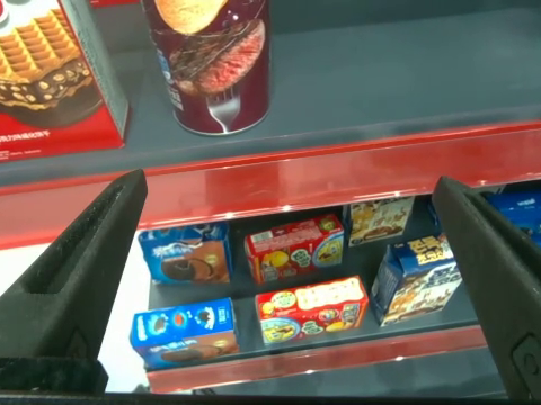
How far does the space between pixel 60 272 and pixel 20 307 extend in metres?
0.01

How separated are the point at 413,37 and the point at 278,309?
0.31 metres

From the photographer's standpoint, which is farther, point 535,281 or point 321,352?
point 321,352

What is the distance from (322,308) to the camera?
442 millimetres

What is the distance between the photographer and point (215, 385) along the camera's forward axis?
47.8 centimetres

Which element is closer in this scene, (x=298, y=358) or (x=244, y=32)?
(x=244, y=32)

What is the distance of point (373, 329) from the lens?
49.1 cm

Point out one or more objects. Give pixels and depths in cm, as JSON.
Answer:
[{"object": "maroon chip can", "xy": [210, 68], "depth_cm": 18.5}, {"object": "waffle box", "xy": [12, 73], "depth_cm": 16.6}]

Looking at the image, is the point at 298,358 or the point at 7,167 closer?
the point at 7,167

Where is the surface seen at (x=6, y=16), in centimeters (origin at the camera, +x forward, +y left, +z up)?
(14.9, 10.8, 7.7)

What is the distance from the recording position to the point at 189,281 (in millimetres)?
536

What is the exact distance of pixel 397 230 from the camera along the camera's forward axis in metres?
0.58

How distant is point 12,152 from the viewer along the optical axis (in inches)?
7.76

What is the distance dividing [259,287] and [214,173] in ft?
1.19

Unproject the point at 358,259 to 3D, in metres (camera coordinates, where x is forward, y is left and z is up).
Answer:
(0.561, -0.133, -0.087)

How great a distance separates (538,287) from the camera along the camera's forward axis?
0.08m

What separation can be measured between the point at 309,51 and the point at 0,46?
190 mm

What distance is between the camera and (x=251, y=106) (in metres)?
0.21
